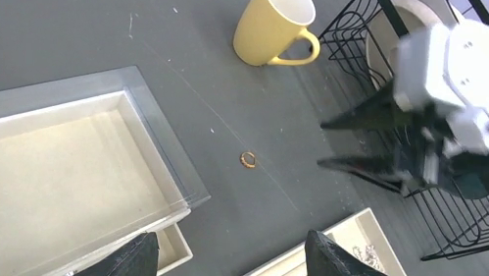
State the lateral offset of the yellow mug with respect to the gripper tips. Give it in centimetres. Return JSON. Count right as positive.

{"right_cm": 6.0}

Given the gripper's current pointing direction, how far ahead of the fingertips is the yellow mug in centimetres? Return JSON.

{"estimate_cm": 38.6}

